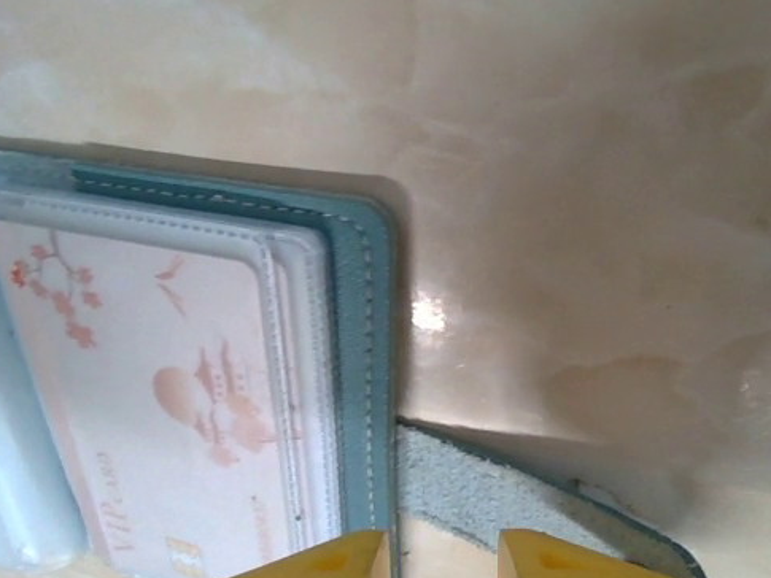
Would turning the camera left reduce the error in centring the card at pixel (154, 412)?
yes

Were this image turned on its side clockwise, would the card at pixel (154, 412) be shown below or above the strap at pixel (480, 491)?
above

